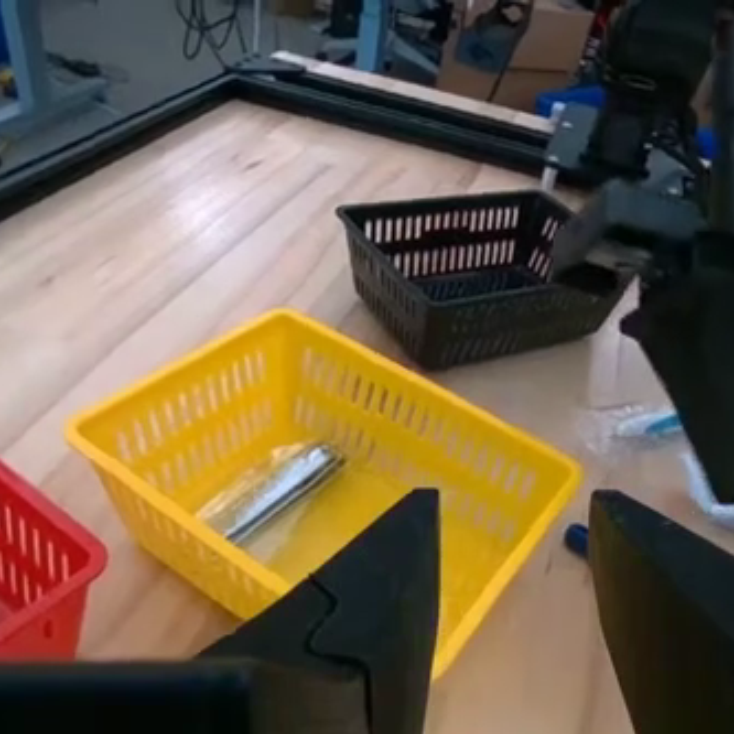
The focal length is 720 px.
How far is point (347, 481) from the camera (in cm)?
31.4
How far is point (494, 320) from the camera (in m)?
0.380
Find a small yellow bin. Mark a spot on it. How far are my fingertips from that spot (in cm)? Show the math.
Where the fingertips would meet: at (519, 528), depth ≈ 11.0 cm
Small yellow bin: at (283, 384), depth ≈ 32.3 cm
Forward = object depth - fingertip depth = 32.3 - 11.0 = 21.3 cm
Right of the fingertips ≈ -8.7 cm
Down from the fingertips ≈ -2.8 cm
Straight-line distance = sqrt(forward^2 + right^2 + down^2) = sqrt(21.3^2 + (-8.7)^2 + (-2.8)^2) = 23.2 cm
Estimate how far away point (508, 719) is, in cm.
24.7
